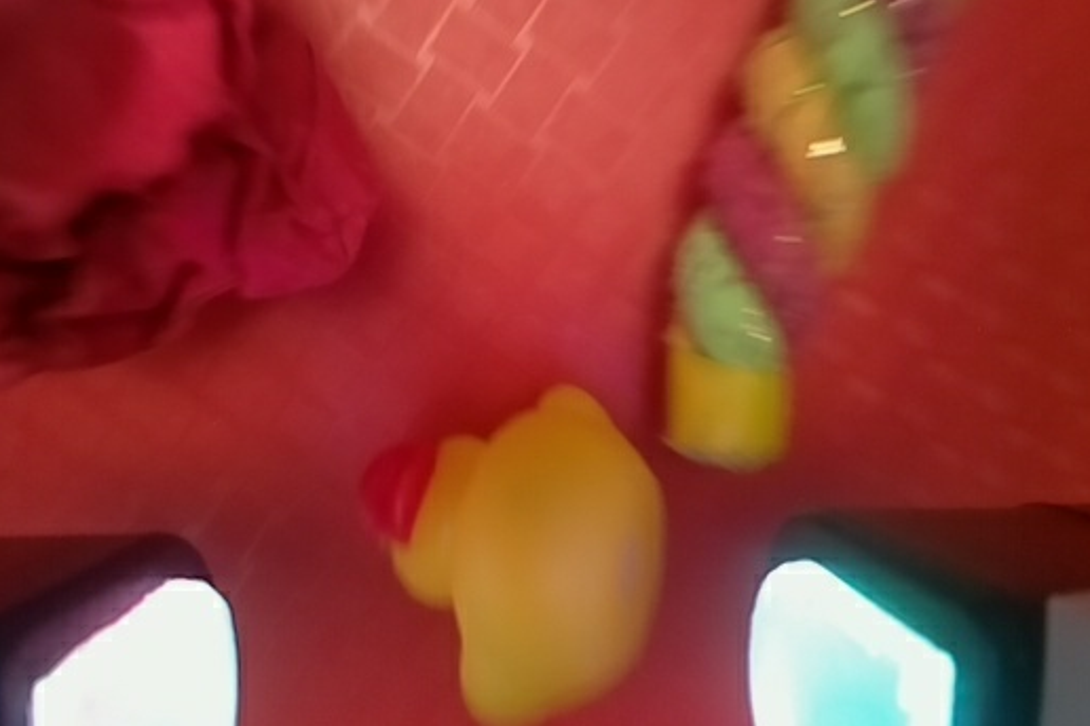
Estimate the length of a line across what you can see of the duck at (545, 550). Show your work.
Real size: about 2.7 cm
Edge pixels: (428, 604), (660, 498)
Size in the image = sqrt((660 - 428)^2 + (604 - 498)^2) = 255 px
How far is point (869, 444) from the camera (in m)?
0.091
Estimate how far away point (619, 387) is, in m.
0.088
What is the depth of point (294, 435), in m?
0.088
